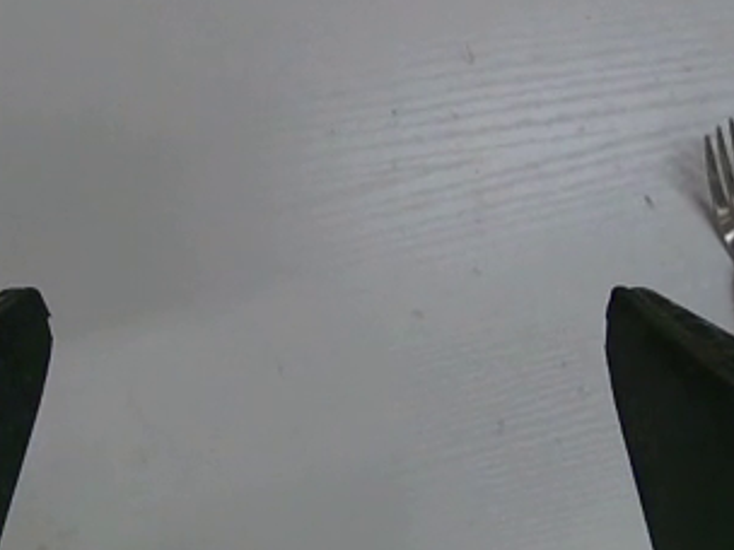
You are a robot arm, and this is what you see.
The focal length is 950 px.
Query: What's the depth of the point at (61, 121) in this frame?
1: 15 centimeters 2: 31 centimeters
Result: 2
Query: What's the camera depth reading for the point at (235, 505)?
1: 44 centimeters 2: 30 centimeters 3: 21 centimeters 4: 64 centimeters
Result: 2
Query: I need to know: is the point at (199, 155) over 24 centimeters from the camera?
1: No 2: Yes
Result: 2
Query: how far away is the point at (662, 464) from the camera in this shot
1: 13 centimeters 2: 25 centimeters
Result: 1
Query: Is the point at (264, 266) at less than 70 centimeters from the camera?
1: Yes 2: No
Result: 1
